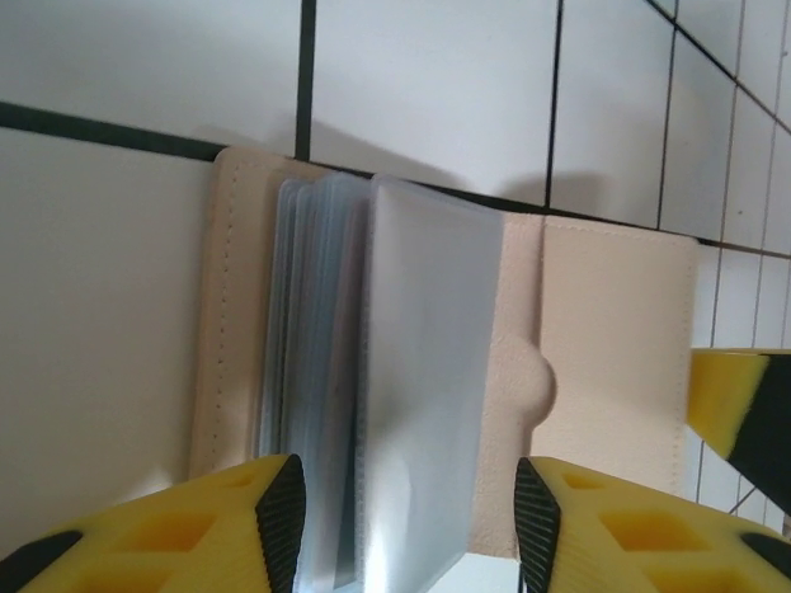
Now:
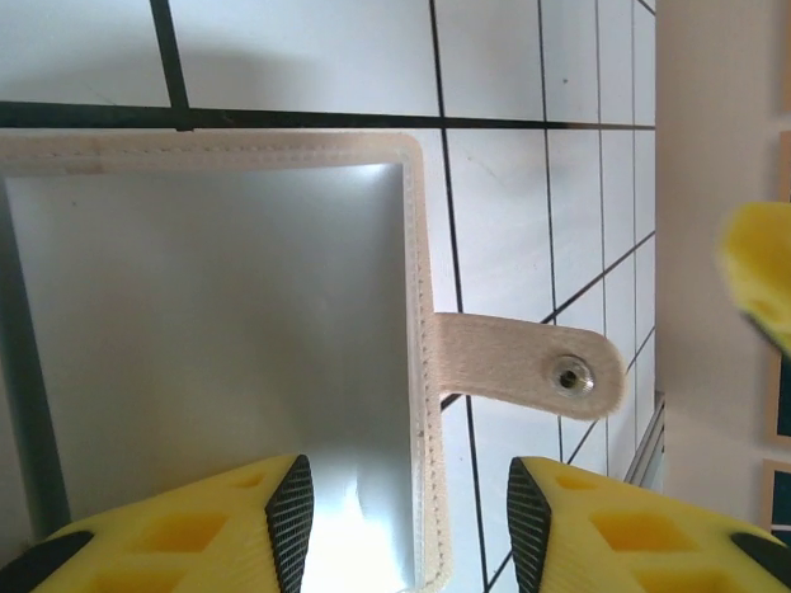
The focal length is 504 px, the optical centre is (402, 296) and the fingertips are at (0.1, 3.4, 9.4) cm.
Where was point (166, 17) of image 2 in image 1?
[551, 157]
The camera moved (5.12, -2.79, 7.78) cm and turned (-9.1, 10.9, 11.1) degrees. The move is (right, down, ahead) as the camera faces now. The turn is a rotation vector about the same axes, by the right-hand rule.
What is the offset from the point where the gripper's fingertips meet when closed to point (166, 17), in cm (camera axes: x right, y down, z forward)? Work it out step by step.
Match in image 1: (551, 157)
Lens distortion: small
Without the rotation = (551, 157) rotated by (9.1, -10.9, -11.1) degrees = (420, 54)
Parallax in x = 420 - 166 = 254 px
Pixels from centre = 420 - 402 = 18 px
Depth = (focal length × move right - pixels from centre × move ahead) / parallax = (504 × 5.12 - 18 × 7.78) / 254 = (2580.48 - 140.04) / 254 = 2440.44 / 254 = 9.6 cm
Right of the camera = (x - centre x) × depth / focal length = (166 - 402) × 9.6 / 504 = -4.5 cm
Down from the camera = (y - centre y) × depth / focal length = (17 - 296) × 9.6 / 504 = -5.3 cm
Offset = (right, down, depth) - fingertips = (-4.5, -5.3, 9.6) - (0.1, 3.4, 9.4) = (-4.6, -8.7, 0.2) cm
Is that point where the fingertips would close? no
